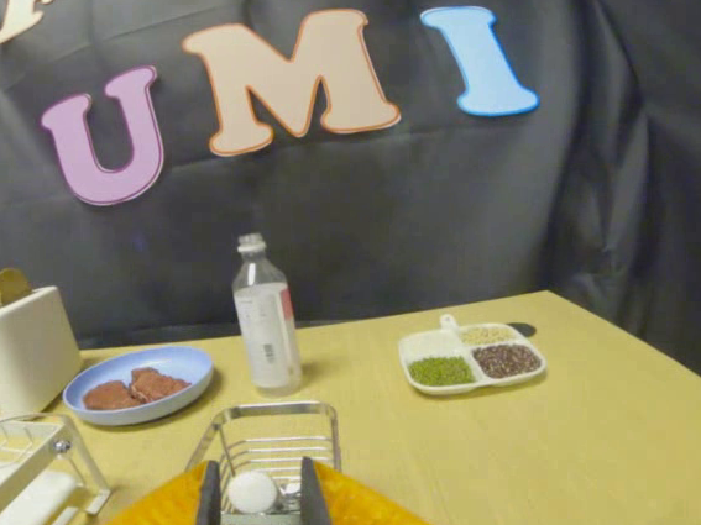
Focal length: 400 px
The image puts point <439, 393> at a depth of 36.9cm.
As far as I can tell, point <488, 283> is 66.4cm from the camera.
Along the camera's viewing axis, point <24, 319> is 37.4cm out.
Out of point <531, 50> and point <121, 297>, closest to the camera is point <531, 50>.
Point <22, 499> sits 17.6cm from the camera.
The camera's distance to point <209, 242> comes out to 70.1cm.
Straight-line distance, point <24, 319> to point <439, 393>: 49.2cm.
